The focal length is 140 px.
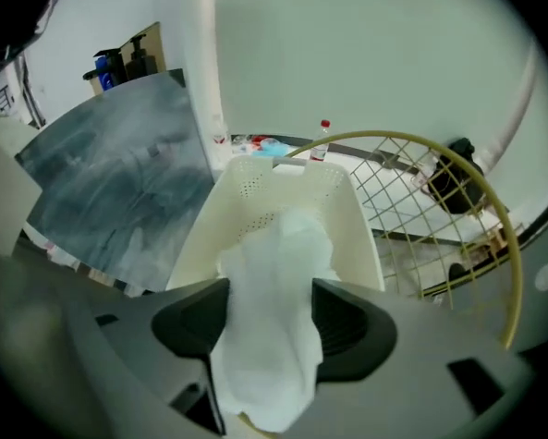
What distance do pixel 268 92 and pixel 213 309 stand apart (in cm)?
67.0

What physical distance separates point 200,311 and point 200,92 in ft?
2.011

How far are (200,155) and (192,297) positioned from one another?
1.923 ft

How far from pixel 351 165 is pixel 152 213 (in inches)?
34.09

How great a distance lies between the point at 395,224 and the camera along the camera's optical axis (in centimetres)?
50.5

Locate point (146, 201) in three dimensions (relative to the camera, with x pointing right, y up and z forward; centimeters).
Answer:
(-36.8, 4.6, 31.3)

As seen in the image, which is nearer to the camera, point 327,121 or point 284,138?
point 327,121

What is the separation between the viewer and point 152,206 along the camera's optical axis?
340 millimetres

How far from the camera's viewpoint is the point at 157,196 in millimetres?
348

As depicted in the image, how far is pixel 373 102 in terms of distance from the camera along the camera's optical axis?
16.02 inches

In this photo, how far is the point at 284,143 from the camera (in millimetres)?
656

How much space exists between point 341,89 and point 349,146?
0.283m

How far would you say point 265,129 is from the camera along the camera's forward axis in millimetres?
569

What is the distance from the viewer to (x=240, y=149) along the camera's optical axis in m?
0.656

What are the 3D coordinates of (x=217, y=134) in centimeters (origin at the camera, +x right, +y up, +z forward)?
(-24.0, 36.2, 50.8)

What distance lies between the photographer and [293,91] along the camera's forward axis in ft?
1.413

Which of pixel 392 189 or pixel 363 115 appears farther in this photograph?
pixel 392 189

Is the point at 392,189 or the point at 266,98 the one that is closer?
the point at 266,98

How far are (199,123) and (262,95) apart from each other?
0.916 ft

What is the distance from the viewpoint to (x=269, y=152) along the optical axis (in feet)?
2.096

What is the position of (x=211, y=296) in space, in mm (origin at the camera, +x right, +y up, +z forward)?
(-35, -44, 69)
